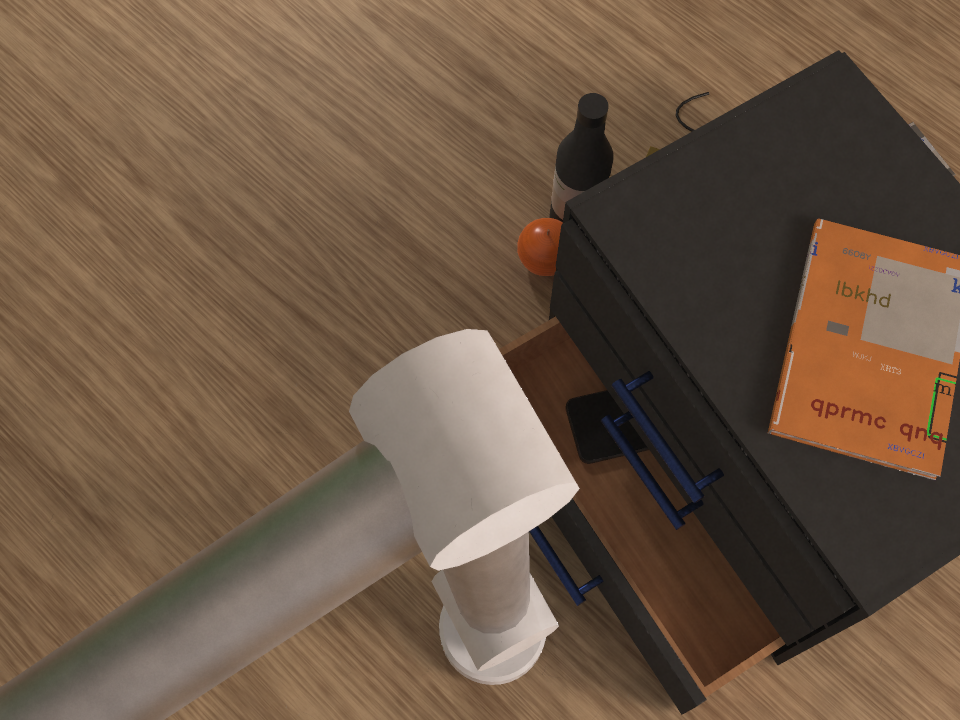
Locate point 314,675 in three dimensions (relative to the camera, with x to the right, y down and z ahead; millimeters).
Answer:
(-166, 317, 1196)

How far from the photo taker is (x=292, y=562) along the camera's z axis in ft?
1.880

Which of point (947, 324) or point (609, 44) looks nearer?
point (947, 324)

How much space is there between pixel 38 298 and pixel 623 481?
686 millimetres

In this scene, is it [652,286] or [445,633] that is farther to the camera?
[445,633]

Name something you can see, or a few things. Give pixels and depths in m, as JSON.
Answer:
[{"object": "book", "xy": [872, 350], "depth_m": 0.990}]

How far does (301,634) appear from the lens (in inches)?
47.66

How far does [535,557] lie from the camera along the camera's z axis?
124.0 cm

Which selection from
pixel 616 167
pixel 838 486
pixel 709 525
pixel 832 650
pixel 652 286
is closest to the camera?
pixel 838 486

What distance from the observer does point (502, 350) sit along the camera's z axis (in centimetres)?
123.9

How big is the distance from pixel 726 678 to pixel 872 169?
0.488m

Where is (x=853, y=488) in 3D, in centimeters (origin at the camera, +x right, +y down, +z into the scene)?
(30.1, 10.3, 95.8)

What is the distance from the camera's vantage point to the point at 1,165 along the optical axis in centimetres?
140.9

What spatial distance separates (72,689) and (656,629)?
0.646m

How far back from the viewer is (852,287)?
1.011 metres

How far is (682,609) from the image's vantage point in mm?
1210

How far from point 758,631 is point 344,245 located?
62.0 centimetres

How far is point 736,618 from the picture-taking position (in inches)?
47.51
